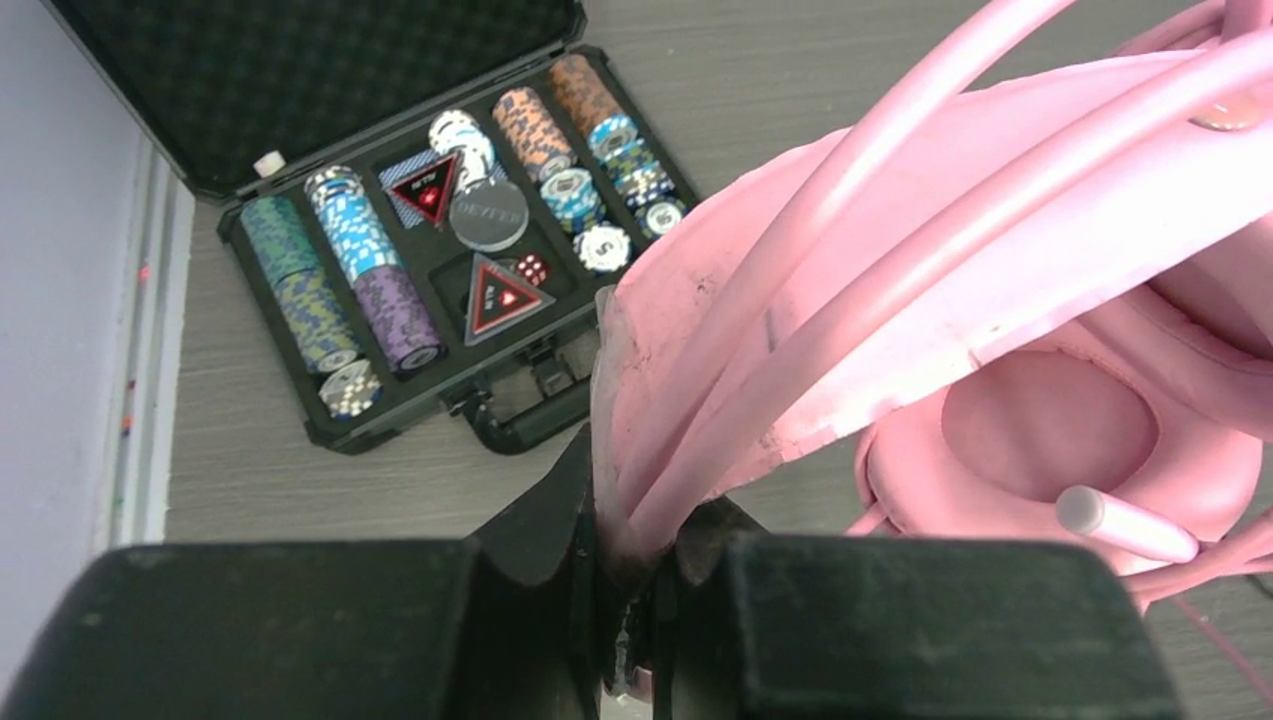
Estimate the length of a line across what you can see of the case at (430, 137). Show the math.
True span: about 31.6 cm
Edge pixels: (236, 256), (584, 45)
Apparent span = sqrt((584 - 236)^2 + (256 - 45)^2) = 407 px
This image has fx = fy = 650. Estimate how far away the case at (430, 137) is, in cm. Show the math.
Distance = focal length * true span / apparent span = 650 * 31.6 / 407 = 50.5 cm
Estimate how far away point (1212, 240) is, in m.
0.08
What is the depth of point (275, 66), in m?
0.48
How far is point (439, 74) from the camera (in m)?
0.52
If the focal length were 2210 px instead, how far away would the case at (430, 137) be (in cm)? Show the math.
Distance = focal length * true span / apparent span = 2210 * 31.6 / 407 = 171.6 cm
